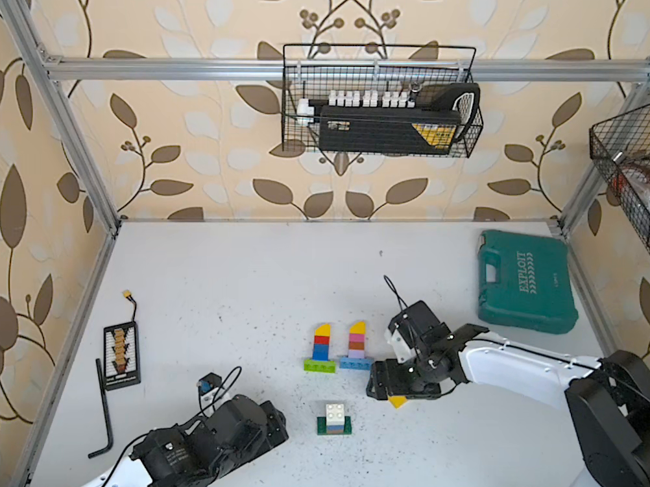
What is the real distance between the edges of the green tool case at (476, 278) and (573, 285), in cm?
21.3
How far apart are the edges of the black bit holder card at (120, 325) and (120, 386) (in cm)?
12.8
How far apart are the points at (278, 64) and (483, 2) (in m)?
0.383
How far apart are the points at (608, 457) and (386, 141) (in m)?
0.601
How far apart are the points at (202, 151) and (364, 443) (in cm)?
72.1
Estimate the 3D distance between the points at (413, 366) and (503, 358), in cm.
20.8
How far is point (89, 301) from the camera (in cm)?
114.0
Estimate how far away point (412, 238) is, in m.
1.209
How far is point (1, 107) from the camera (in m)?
0.839
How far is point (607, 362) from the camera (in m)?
0.508
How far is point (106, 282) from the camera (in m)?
1.134
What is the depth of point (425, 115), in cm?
84.5
